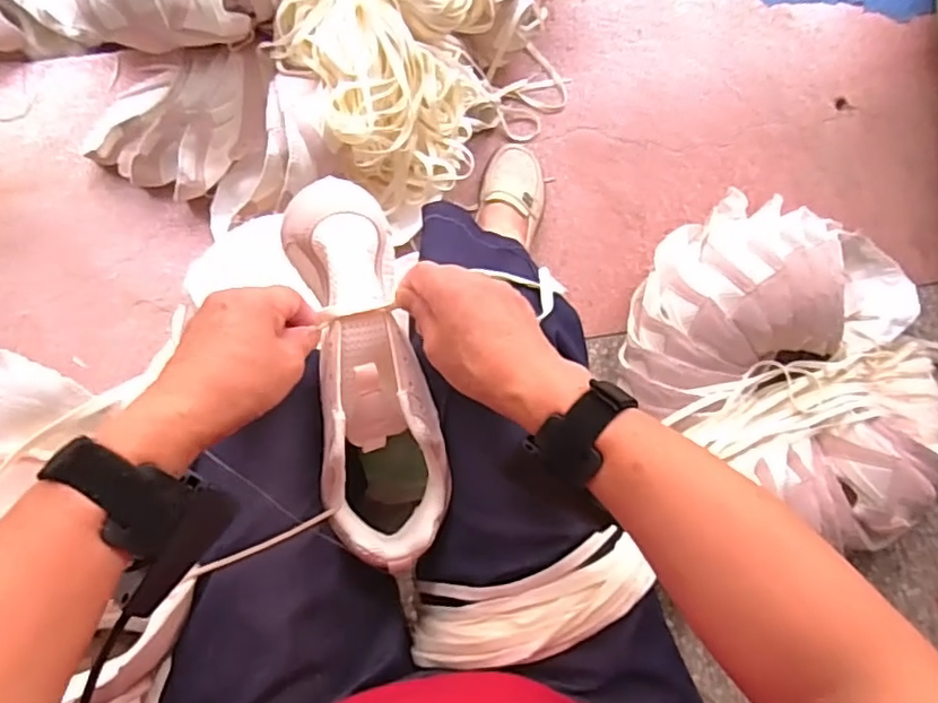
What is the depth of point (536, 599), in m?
0.40
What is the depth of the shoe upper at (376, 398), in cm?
43.0
